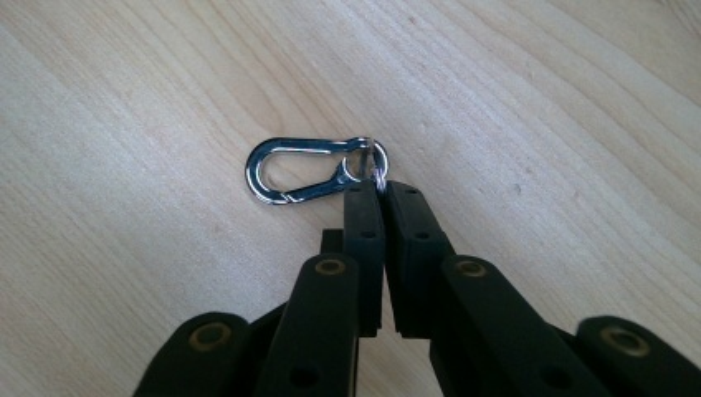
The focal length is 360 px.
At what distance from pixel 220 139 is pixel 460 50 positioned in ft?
0.299

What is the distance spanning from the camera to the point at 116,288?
0.124 metres

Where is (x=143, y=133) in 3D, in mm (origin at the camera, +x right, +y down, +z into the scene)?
(-72, -23, 124)

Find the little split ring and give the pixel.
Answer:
(376, 166)

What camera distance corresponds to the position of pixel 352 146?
12.7 cm

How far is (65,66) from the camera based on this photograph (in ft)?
0.402

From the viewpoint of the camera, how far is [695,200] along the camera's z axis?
0.438ft

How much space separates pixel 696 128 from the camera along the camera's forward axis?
133mm

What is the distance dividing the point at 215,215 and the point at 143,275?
3.3 centimetres

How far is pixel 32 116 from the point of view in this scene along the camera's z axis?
0.122 metres

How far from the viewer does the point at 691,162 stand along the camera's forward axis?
0.437ft

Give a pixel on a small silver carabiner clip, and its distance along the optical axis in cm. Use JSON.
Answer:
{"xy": [306, 169], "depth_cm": 12.7}

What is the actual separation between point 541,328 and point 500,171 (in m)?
0.084

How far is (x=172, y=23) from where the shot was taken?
0.124 metres

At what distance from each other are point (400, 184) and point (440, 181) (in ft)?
0.073

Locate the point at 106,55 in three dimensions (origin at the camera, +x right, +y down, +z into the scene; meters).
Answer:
(-0.084, -0.049, 0.123)
